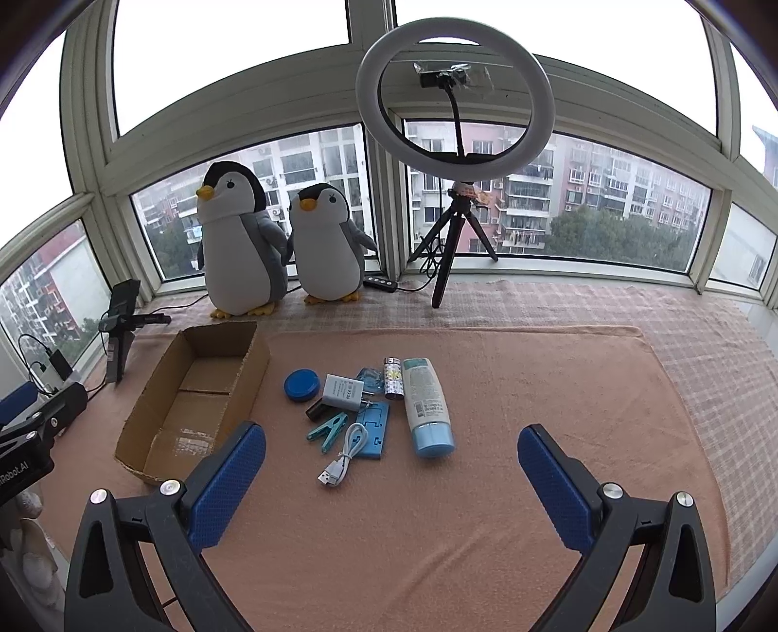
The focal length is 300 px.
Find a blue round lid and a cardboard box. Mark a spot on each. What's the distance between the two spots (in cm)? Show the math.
Blue round lid: pixel (301, 387), depth: about 38.3 cm
Cardboard box: pixel (201, 389), depth: about 39.8 cm
Difference in the image plane: about 17.9 cm
Depth difference = 39.8 - 38.3 = 1.5 cm
Total distance = sqrt(difference in the image plane^2 + depth difference^2) = sqrt(17.9^2 + 1.5^2) = 18.0 cm
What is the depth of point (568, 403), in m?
0.341
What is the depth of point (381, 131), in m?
0.350
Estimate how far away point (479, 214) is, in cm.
55.1
